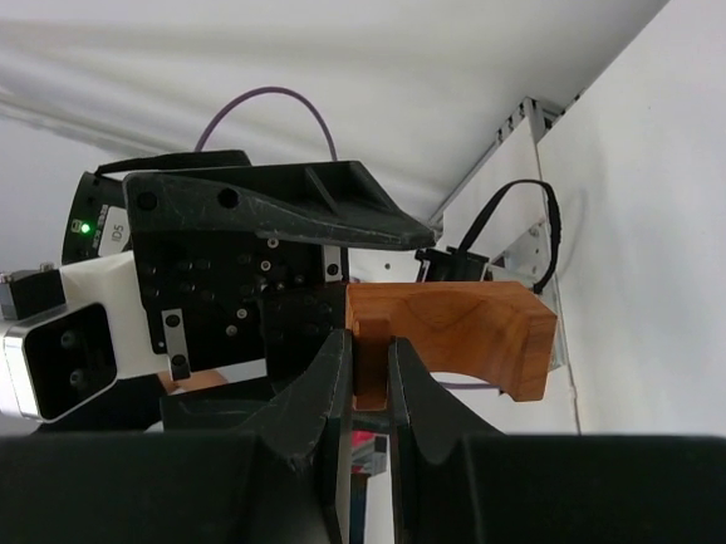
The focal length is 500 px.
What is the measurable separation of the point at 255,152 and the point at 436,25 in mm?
411

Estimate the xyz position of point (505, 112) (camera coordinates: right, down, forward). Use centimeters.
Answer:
(23.5, -26.3, 80.4)

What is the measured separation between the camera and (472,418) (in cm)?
8.2

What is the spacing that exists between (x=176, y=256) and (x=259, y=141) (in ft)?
2.412

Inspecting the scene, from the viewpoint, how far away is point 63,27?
2.425ft

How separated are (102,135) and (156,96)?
5.54 inches

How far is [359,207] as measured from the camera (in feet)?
0.670

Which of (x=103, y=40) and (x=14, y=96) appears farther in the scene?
(x=14, y=96)

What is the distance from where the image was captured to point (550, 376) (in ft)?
1.826

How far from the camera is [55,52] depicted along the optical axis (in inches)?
30.63

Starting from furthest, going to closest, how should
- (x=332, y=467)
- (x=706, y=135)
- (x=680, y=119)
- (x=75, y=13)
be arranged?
1. (x=75, y=13)
2. (x=680, y=119)
3. (x=706, y=135)
4. (x=332, y=467)

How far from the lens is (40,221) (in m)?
1.112

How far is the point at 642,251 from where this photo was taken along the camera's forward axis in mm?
479

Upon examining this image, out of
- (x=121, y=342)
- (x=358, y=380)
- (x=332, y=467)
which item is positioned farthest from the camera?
(x=121, y=342)

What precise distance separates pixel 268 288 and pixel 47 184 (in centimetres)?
97.9

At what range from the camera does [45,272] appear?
20.6 centimetres

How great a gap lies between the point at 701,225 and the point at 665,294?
6.8 cm

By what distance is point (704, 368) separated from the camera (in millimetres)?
389

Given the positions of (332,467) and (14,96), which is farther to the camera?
(14,96)

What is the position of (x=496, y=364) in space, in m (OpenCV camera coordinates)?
(0.043, 0.030, 0.157)

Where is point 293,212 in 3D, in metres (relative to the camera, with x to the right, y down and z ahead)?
(-0.026, -0.022, 0.189)

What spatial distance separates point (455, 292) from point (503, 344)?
2.2 centimetres

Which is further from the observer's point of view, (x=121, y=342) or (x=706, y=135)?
(x=706, y=135)
